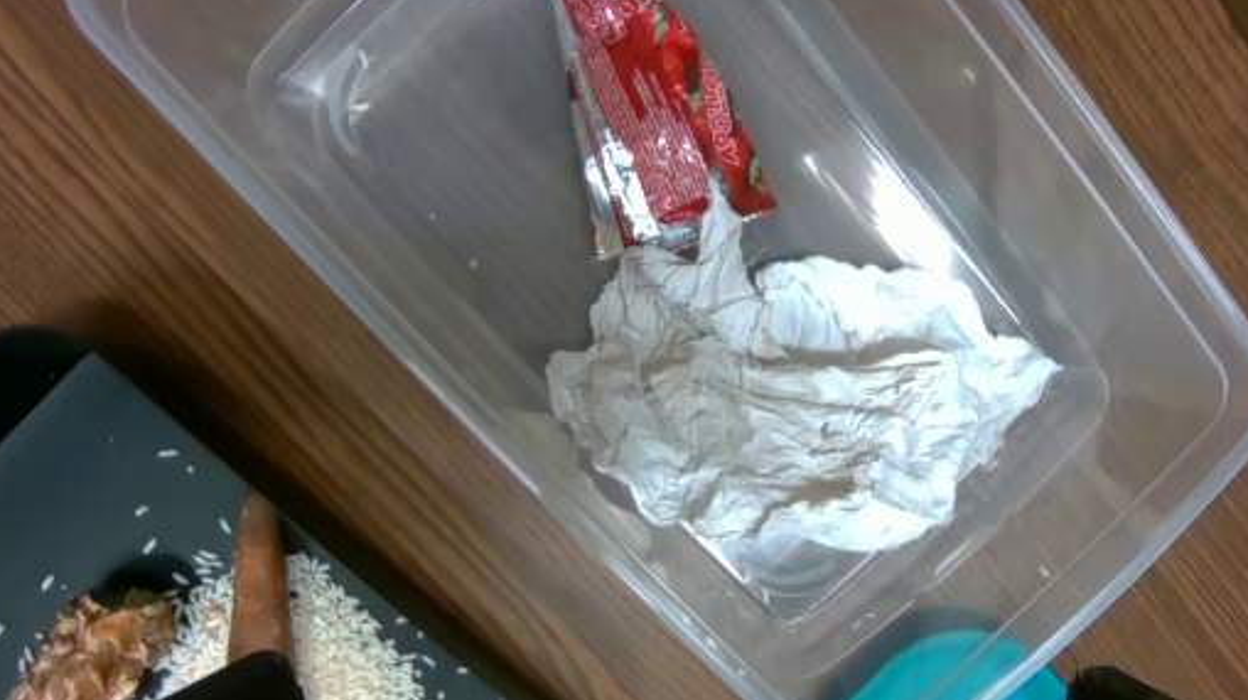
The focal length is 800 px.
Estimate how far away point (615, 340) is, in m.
0.300
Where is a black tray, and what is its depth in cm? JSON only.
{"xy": [35, 438], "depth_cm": 29.1}
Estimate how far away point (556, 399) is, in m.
0.287
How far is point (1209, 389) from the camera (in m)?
0.252
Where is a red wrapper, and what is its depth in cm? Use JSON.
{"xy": [664, 138], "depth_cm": 27.0}
